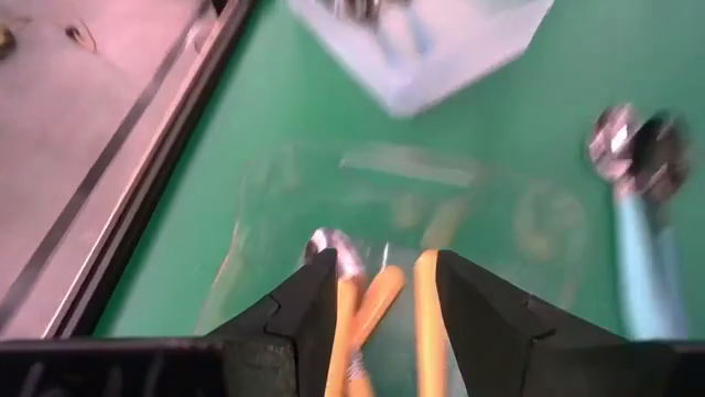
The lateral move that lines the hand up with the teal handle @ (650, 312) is 17 cm to the right.
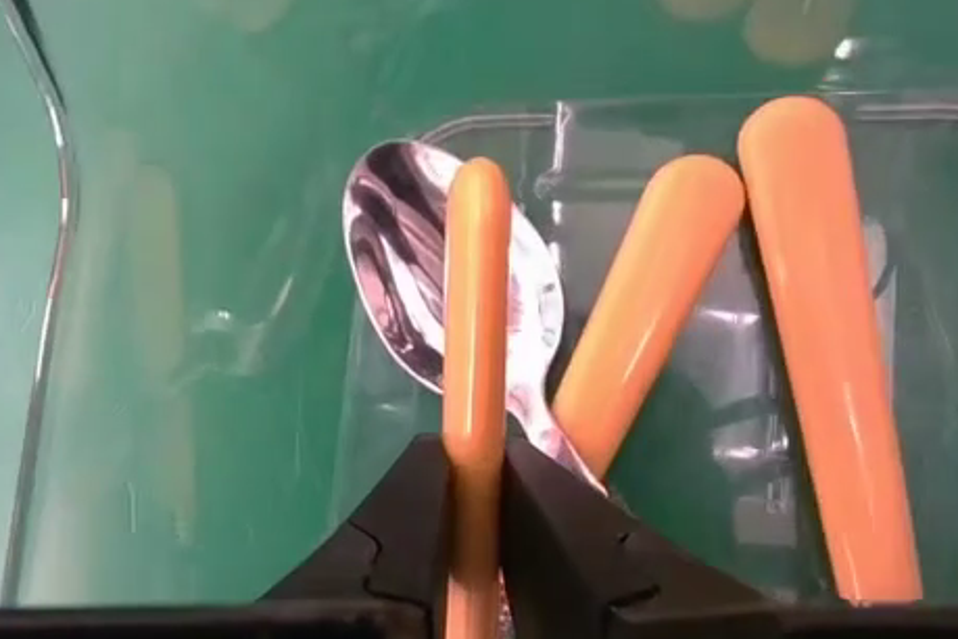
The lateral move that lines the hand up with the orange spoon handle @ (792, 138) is 6 cm to the right.
